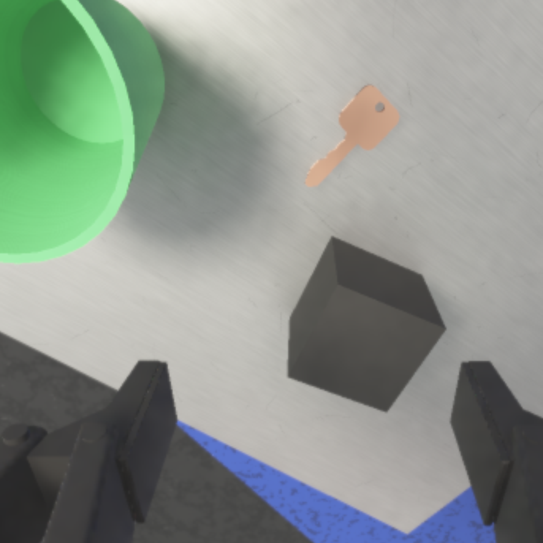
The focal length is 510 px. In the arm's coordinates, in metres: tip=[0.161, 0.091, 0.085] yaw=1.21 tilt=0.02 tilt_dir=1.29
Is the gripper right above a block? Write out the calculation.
Block: at (361, 326)
Spot straight below the gripper: (307, 209)
Gap right in the picture ≈ 0.022 m
Gap up in the picture ≈ -0.032 m
Picture right, in the arm's axes = (cos(yaw), sin(yaw)) = (cos(1.21), sin(1.21)) = (0.353, 0.936)
Picture up, in the arm's axes = (-sin(yaw), cos(yaw)) = (-0.936, 0.353)
Move = gap right × picture right + gap up × picture up = 0.022 × (0.353, 0.936) + (-0.032) × (-0.936, 0.353) = (0.038, 0.009) m
Goal = tip + move = (0.161, 0.091) + (0.038, 0.009) = (0.199, 0.100) m
Length of the move = √(0.038² + 0.009²) = 0.039 m
Lined up (within 0.02 m)? 0.039 ≥ 0.02, so no
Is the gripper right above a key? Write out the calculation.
Key: at (358, 130)
Spot straight below the gripper: (307, 209)
Gap right in the picture ≈ 0.022 m
Gap up in the picture ≈ 0.035 m
Picture right, in the arm's axes = (cos(yaw), sin(yaw)) = (cos(1.21), sin(1.21)) = (0.353, 0.936)
Picture up, in the arm's axes = (-sin(yaw), cos(yaw)) = (-0.936, 0.353)
Move = gap right × picture right + gap up × picture up = 0.022 × (0.353, 0.936) + 0.035 × (-0.936, 0.353) = (-0.025, 0.033) m
Goal = tip + move = (0.161, 0.091) + (-0.025, 0.033) = (0.136, 0.124) m
Length of the move = √((-0.025)² + 0.033²) = 0.041 m
Lined up (within 0.02 m)? 0.041 ≥ 0.02, so no
